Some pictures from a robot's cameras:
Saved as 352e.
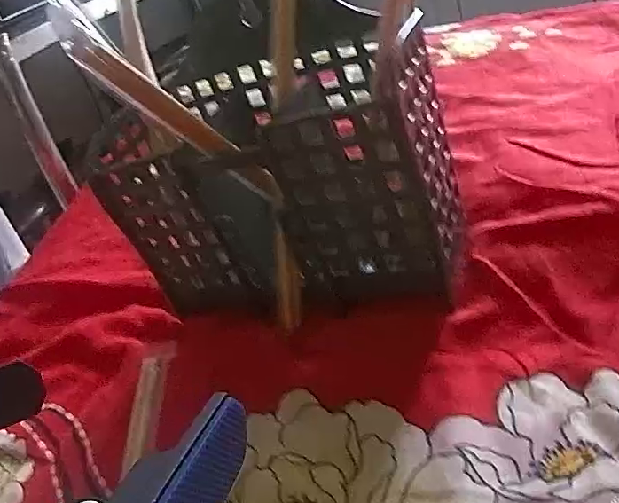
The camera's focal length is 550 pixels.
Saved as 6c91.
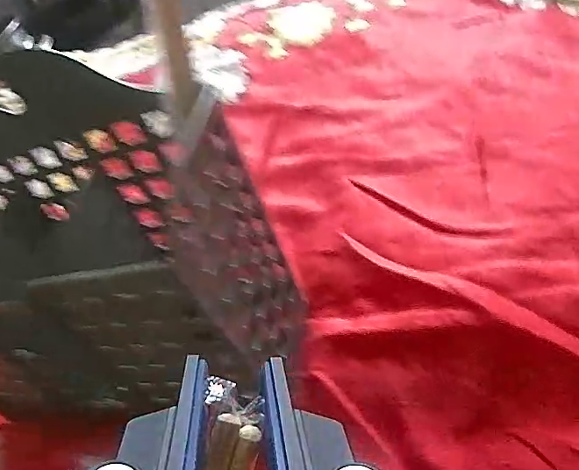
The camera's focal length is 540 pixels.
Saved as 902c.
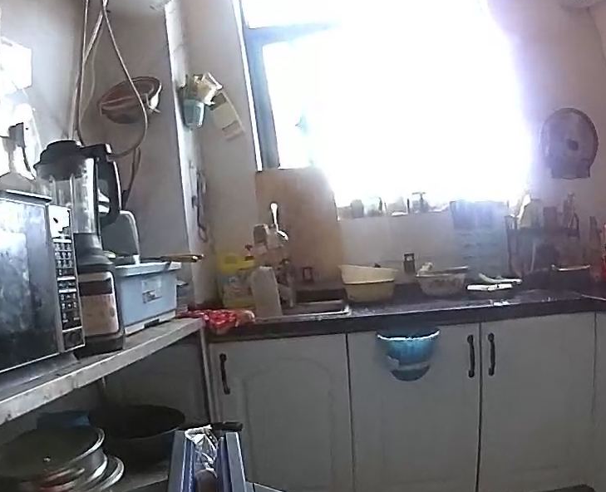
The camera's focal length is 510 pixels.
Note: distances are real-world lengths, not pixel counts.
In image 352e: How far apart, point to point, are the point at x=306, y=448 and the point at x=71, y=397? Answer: Estimated: 0.175 metres.
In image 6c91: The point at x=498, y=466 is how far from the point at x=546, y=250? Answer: 0.095 metres or so.
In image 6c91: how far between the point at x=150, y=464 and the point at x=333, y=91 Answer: I get 0.327 metres.
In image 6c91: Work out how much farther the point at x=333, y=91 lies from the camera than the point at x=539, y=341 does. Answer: Estimated 0.186 metres.
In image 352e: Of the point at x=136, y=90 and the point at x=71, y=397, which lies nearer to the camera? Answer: Should be the point at x=136, y=90.
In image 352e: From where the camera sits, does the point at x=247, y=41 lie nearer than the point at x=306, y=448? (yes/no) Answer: No.
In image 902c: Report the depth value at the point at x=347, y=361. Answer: Roughly 1.468 metres.
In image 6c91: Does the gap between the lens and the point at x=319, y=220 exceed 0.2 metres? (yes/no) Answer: Yes.
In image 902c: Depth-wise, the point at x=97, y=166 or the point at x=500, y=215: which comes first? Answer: The point at x=97, y=166, by the look of it.
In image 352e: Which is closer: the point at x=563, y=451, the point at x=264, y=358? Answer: The point at x=563, y=451, by the look of it.
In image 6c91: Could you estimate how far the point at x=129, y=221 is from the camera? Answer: Close to 0.220 metres.
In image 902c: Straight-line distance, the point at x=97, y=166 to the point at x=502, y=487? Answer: Approximately 1.489 metres.
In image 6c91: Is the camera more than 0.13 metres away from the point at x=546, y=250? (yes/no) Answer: Yes.
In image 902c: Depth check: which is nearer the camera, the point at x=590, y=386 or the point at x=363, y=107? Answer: It's the point at x=590, y=386.
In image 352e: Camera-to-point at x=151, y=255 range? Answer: The camera is 0.300 metres from the point at x=151, y=255.
